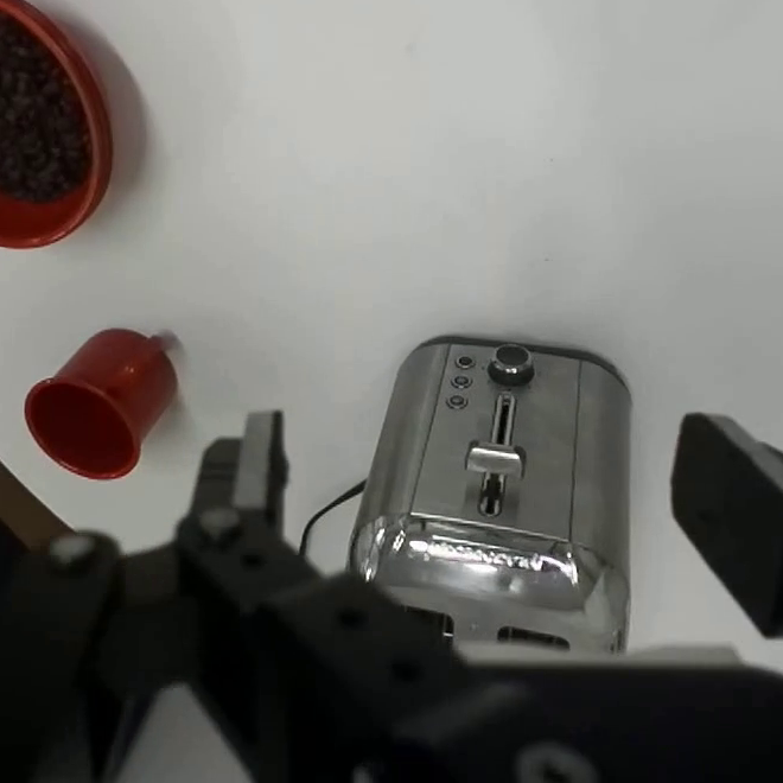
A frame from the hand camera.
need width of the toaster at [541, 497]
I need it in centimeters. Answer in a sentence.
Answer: The real width of the toaster at [541, 497] is roughly 14.7 cm.
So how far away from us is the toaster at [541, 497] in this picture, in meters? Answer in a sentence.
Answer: The camera is separated from the toaster at [541, 497] by 0.464 m.
